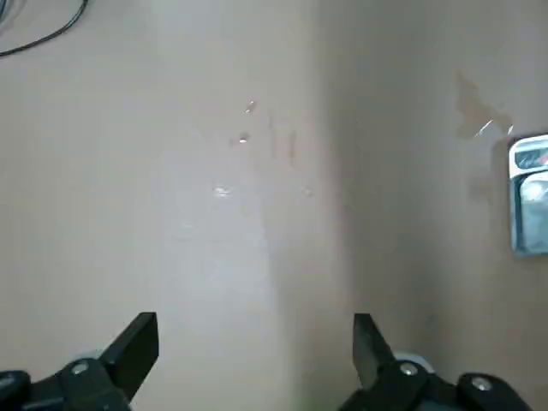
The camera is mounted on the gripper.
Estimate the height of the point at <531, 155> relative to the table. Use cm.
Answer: about 2.2 cm
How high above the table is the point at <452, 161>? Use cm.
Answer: about 0.0 cm
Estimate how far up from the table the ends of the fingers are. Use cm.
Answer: about 44.0 cm
